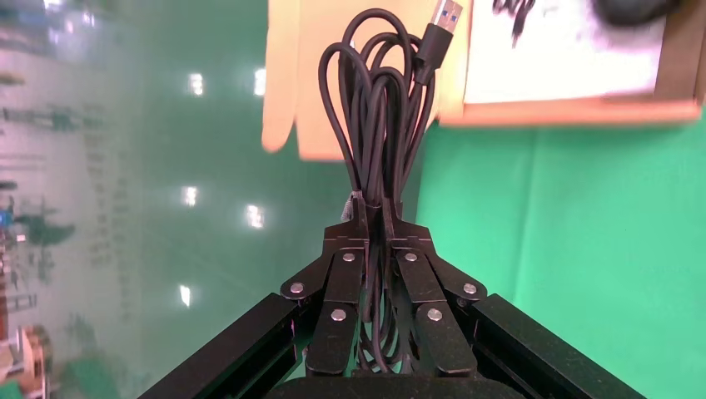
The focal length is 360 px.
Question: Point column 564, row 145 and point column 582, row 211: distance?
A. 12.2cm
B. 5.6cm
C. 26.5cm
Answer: B

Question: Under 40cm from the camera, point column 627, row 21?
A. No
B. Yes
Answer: B

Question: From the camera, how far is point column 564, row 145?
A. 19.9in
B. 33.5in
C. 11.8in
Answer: C

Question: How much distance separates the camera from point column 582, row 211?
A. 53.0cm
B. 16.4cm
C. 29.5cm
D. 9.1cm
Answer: C

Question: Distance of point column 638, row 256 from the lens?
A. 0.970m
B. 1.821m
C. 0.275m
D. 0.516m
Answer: C

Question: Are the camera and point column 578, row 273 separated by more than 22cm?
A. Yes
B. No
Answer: A

